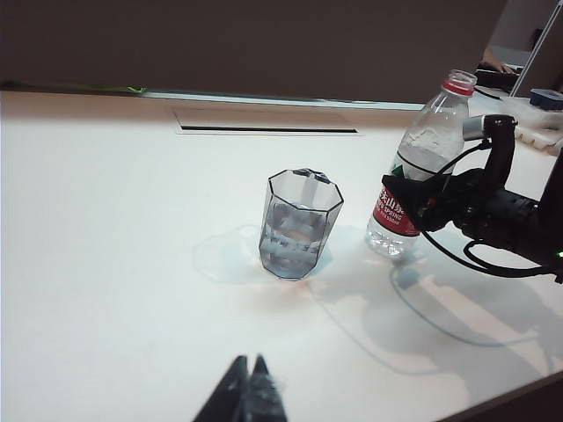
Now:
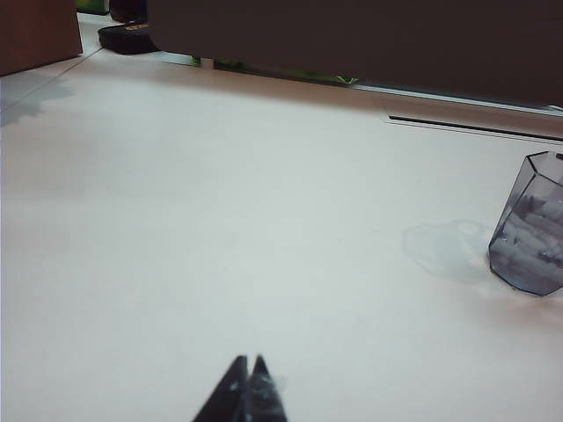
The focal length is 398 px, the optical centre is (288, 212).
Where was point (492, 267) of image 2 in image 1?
[264, 264]
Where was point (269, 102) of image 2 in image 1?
[49, 125]
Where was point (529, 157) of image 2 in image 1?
[270, 179]
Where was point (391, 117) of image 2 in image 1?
[182, 127]
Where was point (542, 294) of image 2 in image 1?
[300, 277]
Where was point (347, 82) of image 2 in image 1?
[137, 91]
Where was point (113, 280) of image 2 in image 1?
out of view
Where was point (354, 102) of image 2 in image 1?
[146, 114]
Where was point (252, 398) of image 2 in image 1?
on the gripper
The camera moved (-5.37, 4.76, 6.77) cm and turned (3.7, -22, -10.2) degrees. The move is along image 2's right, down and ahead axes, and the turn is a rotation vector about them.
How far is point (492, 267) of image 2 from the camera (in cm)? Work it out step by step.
Match in image 1: (264, 264)
Lens distortion: small
Without the rotation = (264, 264) rotated by (-3.7, 22, 10.2) degrees = (409, 303)
Disparity in x = 409 - 492 = -83 px
Pixels from centre = 409 - 288 = 121 px
Depth = (focal length * move right - pixels from centre * move ahead) / disparity = (398 * (-5.37) - 121 * 6.77) / (-83) = (-2137.26 - 819.17) / (-83) = -2956.43 / (-83) = 35.6 cm
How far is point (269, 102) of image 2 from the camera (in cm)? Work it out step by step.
Match in image 1: (49, 125)
Lens distortion: small
Without the rotation = (49, 125) rotated by (-3.7, 22, 10.2) degrees = (240, 138)
Disparity in y = 138 - 102 = 36 px
Pixels from centre = 138 - 212 = -74 px
Depth = (focal length * move down - pixels from centre * move ahead) / disparity = (398 * 4.76 - (-74) * 6.77) / 36 = (1894.48 - (-500.98)) / 36 = 2395.46 / 36 = 66.5 cm
